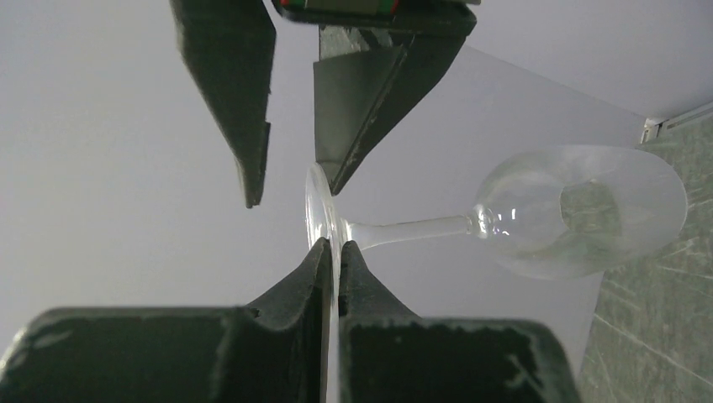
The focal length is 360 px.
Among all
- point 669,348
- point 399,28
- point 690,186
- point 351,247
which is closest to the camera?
point 399,28

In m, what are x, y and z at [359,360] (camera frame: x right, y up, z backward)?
(0.000, -0.014, -0.032)

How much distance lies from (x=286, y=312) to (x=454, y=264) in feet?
1.896

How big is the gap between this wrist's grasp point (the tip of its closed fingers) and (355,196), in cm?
47.9

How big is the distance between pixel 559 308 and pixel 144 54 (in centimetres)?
84.2

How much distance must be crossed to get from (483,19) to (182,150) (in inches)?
21.71

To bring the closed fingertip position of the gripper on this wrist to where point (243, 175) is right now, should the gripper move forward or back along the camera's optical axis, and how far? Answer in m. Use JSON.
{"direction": "back", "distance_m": 0.030}

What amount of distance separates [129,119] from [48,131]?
0.133 m

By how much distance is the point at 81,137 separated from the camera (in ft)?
1.981

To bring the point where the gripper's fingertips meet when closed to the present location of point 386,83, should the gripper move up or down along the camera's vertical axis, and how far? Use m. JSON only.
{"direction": "up", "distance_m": 0.055}

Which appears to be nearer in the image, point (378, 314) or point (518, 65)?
point (378, 314)

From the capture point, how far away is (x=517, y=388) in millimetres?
30

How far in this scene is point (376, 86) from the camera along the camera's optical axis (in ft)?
0.382

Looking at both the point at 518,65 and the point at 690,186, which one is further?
the point at 518,65

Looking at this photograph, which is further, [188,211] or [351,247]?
[188,211]

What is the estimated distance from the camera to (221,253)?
59.9cm

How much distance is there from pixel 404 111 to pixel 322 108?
40mm

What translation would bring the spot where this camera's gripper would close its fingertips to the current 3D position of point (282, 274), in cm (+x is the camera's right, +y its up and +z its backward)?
(-11.5, -9.9, -45.1)

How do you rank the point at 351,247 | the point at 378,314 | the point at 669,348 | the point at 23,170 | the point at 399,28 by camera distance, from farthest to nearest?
1. the point at 23,170
2. the point at 669,348
3. the point at 351,247
4. the point at 399,28
5. the point at 378,314

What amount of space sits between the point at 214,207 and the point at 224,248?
71mm

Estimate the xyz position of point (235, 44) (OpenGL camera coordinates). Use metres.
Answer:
(-0.028, 0.037, -0.085)

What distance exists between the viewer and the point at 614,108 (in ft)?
2.221

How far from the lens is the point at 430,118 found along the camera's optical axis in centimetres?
65.3

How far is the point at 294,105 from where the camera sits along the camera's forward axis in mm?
641

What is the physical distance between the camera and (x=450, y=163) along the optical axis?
2.116ft

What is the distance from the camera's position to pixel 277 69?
65.0cm

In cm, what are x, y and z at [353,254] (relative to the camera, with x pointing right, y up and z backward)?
(-0.1, -1.7, -12.1)
